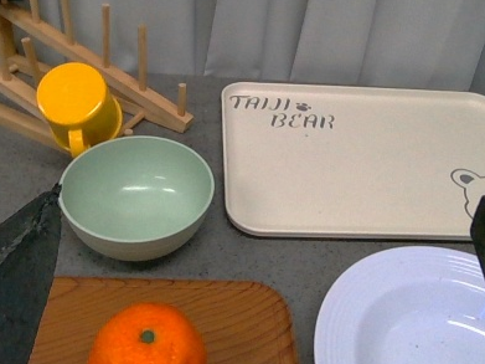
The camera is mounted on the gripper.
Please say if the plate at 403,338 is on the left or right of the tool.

right

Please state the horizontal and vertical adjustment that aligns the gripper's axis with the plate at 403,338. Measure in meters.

right 0.137, down 0.274

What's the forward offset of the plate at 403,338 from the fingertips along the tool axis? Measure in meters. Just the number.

0.170

